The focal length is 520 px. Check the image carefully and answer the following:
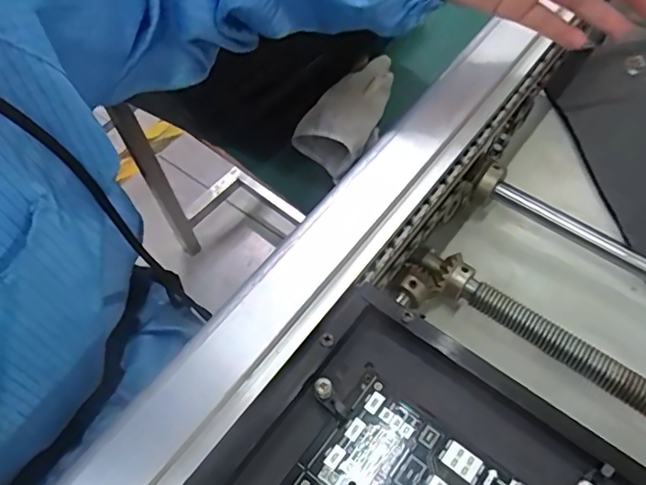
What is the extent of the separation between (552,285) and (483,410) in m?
0.197

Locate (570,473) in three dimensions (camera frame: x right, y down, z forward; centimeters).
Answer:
(11.0, 10.3, 23.2)

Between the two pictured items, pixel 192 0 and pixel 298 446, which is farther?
pixel 192 0

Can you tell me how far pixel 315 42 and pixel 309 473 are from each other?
1.517 ft

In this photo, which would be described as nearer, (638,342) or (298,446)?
(298,446)

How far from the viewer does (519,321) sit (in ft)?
1.133

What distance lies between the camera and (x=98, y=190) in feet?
0.909

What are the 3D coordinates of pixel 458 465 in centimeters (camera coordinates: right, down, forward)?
(6.2, 10.1, 23.7)

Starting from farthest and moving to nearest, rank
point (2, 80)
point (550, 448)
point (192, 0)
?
1. point (192, 0)
2. point (550, 448)
3. point (2, 80)

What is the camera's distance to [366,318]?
0.890ft

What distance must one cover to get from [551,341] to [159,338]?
282mm

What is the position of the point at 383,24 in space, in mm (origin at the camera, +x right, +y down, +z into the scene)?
(38, -138, 328)

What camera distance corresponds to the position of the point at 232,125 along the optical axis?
0.530 metres

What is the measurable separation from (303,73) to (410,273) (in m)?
0.303

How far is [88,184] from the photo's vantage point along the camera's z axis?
0.269 meters

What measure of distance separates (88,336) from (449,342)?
0.639ft

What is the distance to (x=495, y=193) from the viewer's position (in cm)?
40.5

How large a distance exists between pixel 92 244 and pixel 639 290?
37.8 centimetres

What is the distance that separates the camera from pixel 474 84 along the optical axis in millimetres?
362

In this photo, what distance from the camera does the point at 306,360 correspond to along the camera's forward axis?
26.9cm

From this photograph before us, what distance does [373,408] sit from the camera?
0.831 feet

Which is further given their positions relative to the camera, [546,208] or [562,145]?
[562,145]

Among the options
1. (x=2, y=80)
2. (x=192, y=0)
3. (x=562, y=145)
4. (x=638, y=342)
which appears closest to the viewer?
(x=2, y=80)
